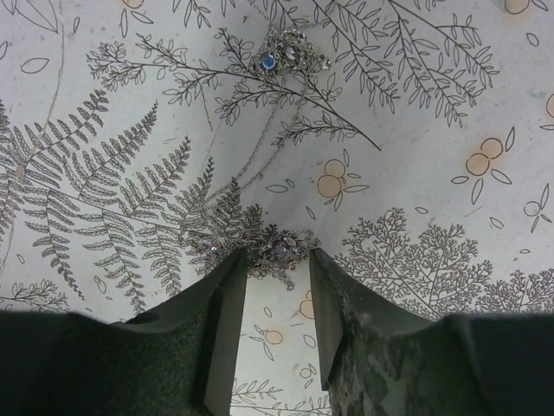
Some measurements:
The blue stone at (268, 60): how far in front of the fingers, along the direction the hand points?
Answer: 1.8 in
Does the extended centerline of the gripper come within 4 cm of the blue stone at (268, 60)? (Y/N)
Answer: N
